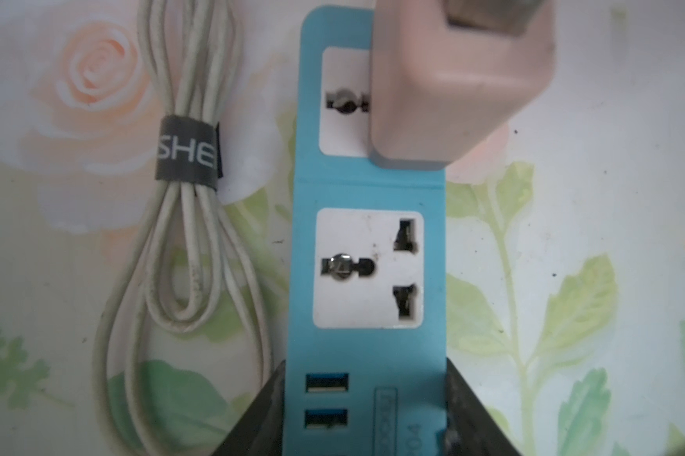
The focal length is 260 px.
The blue power strip at pixel 366,378 lies at roughly 7.8 centimeters from the camera.
